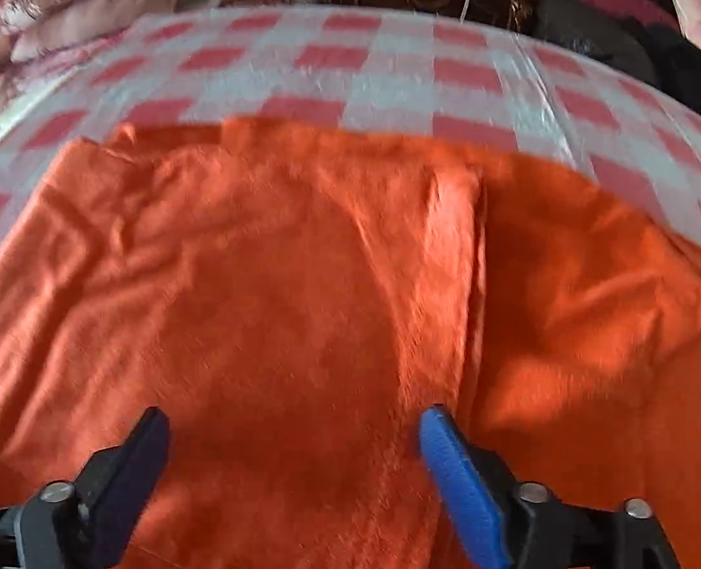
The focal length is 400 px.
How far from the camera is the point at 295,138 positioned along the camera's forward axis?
0.191 meters

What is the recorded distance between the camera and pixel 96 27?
2.527 feet

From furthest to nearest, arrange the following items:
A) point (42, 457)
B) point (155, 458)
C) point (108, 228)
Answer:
point (108, 228)
point (42, 457)
point (155, 458)

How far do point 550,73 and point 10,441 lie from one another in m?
0.490

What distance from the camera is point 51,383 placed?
0.126 m

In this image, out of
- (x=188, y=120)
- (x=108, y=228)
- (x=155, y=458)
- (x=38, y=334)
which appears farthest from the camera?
(x=188, y=120)

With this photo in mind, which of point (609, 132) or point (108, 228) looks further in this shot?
point (609, 132)

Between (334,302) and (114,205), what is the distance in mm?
127

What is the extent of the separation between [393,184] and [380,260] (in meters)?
0.036

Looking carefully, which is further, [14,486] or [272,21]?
[272,21]

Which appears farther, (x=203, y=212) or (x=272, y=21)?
(x=272, y=21)

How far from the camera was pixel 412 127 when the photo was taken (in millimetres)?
238

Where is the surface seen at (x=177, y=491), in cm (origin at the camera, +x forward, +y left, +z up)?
(10.9, 5.5, -6.8)

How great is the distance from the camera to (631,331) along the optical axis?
130 millimetres

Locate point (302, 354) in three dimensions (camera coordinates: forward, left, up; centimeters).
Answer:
(13.8, 1.7, -2.5)

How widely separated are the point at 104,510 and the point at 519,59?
449 millimetres

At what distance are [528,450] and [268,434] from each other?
8.8cm

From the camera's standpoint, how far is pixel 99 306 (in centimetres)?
14.4

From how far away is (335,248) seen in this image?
159mm

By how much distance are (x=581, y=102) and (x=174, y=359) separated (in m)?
0.374

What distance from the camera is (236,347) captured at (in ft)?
0.452

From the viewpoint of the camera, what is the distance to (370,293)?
0.491 feet

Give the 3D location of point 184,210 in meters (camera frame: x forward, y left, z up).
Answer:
(0.171, 0.076, 0.035)
